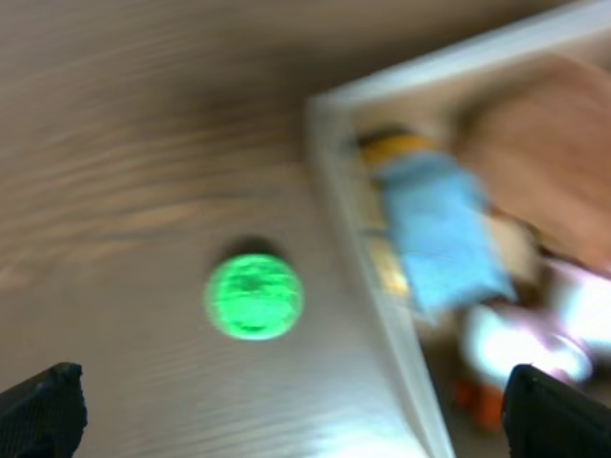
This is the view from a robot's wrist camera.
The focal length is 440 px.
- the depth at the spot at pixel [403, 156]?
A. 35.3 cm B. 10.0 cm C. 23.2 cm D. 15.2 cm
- C. 23.2 cm
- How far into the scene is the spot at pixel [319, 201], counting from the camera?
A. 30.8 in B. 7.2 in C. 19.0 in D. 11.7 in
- D. 11.7 in
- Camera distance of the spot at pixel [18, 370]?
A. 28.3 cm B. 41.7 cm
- A. 28.3 cm
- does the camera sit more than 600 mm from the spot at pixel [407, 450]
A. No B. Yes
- A. No
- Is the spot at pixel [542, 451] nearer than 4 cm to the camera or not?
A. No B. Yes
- A. No
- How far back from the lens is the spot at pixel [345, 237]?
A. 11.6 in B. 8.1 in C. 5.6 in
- A. 11.6 in
